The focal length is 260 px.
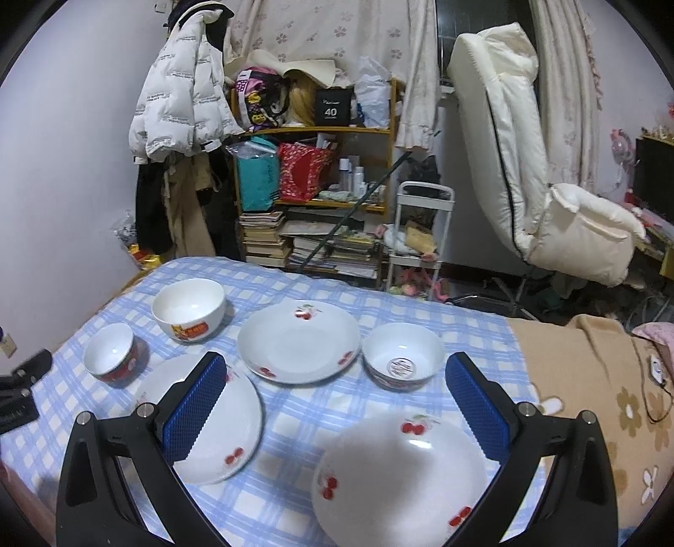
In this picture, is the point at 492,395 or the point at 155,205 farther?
the point at 155,205

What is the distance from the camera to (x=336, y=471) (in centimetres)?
22.5

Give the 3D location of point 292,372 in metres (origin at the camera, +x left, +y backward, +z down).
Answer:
(0.061, -0.344, 0.130)

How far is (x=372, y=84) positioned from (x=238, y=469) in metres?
1.13

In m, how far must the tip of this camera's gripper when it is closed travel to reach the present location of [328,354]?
0.26

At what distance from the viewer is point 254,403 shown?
277mm

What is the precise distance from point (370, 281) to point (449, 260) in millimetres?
500

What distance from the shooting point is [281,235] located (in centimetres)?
117.3

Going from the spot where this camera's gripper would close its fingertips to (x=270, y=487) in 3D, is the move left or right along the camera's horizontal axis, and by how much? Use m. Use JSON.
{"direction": "left", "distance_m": 0.072}

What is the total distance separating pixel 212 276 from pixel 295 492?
1.567 ft

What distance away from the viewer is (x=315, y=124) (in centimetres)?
93.0

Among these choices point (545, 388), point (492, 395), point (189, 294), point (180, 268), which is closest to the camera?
point (492, 395)

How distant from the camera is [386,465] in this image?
0.23 m

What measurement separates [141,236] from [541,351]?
1.47m

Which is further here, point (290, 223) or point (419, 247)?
point (290, 223)

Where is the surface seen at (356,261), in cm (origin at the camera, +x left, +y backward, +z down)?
(-9.2, -119.7, -8.5)

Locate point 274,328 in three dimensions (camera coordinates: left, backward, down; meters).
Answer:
(0.103, -0.421, 0.082)

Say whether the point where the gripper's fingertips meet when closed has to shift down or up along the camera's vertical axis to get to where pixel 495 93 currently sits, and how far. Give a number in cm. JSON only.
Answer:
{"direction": "up", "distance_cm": 51.4}

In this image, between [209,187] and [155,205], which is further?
[209,187]

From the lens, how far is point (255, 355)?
359 mm

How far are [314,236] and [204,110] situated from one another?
0.73m

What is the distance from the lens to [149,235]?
38.24 inches

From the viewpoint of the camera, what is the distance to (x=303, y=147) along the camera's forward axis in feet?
3.11

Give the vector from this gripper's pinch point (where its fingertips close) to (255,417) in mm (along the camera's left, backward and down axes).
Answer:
(96, -135, 125)

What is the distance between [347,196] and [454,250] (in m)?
0.69

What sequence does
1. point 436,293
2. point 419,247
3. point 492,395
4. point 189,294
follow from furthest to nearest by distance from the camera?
point 436,293 → point 419,247 → point 189,294 → point 492,395

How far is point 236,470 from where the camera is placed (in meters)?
0.21
